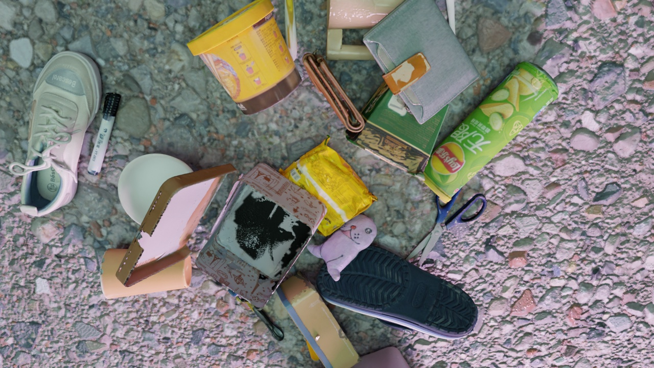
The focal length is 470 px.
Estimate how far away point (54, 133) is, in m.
0.607
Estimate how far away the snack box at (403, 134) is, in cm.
64.0
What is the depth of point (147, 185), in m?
0.660
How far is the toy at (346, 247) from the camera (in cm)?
72.4
